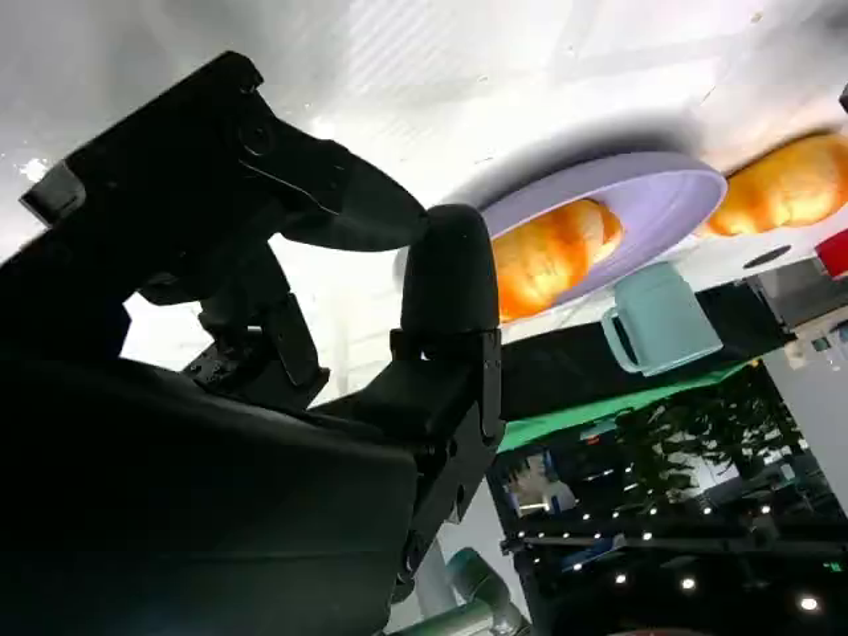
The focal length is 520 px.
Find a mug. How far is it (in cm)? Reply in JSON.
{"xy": [669, 331], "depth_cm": 47.7}
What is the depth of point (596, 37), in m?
0.182
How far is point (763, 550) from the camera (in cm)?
379.4
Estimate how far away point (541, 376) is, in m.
0.935
